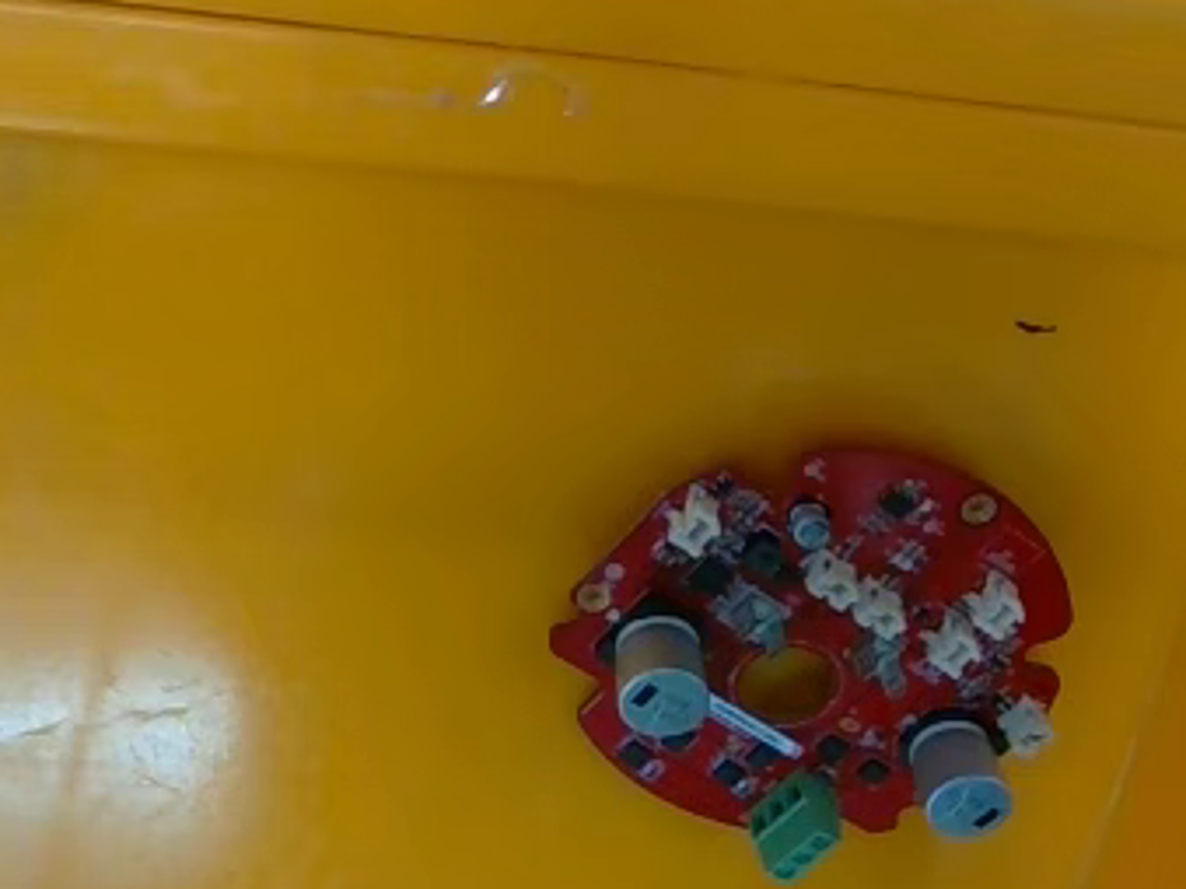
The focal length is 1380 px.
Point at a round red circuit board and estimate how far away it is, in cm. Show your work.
Pixel: (904, 589)
Edge pixels: (562, 624), (1030, 648)
Size in pixels = √((1030 - 562)² + (648 - 624)²) = 469 px
Physical size ≈ 8.6 cm
Distance = focal length × physical size / size in pixels = 1380 × 8.6 / 469 = 25.3 cm
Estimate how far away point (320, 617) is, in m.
0.255
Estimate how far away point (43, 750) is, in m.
0.262
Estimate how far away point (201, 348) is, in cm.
23.3
